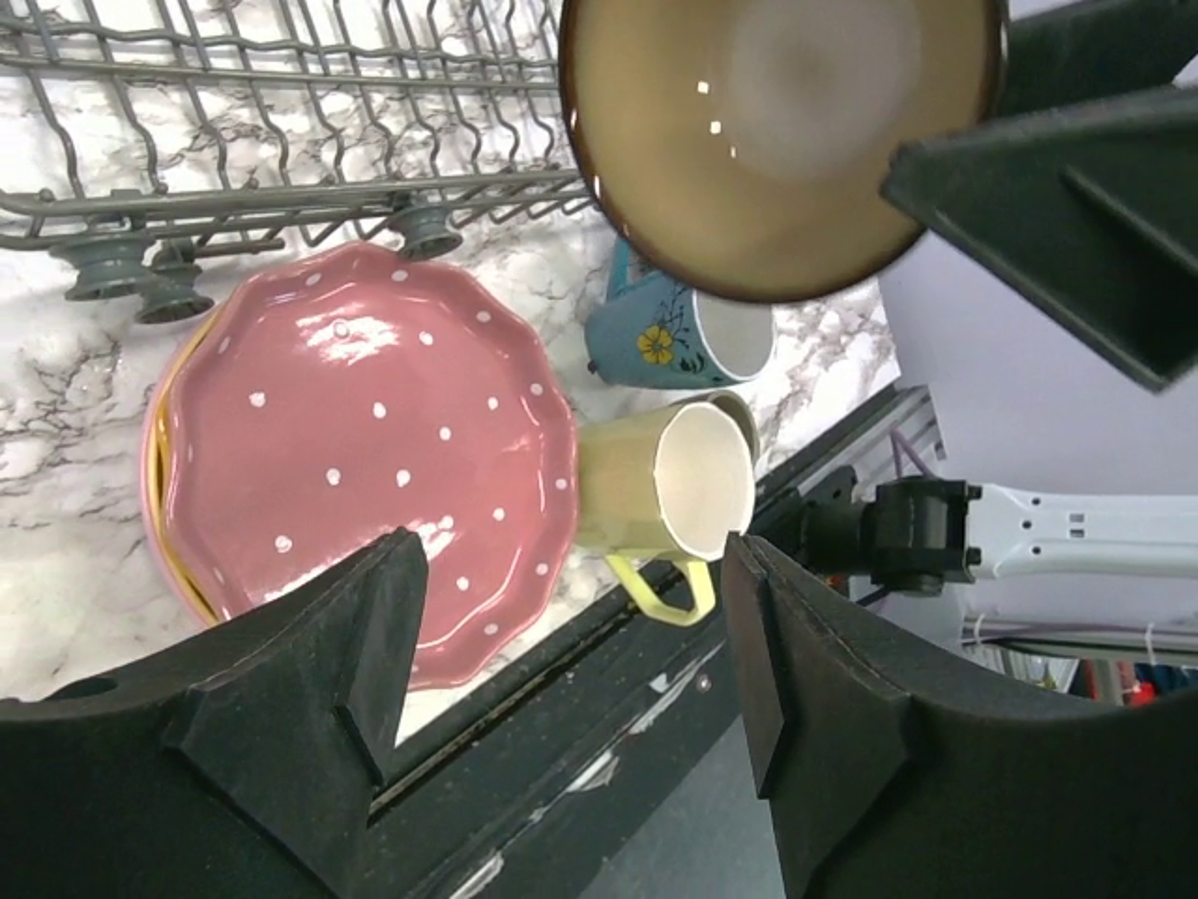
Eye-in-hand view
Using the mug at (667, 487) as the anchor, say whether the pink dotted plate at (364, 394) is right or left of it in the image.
left

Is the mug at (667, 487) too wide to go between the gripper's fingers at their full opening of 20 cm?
no

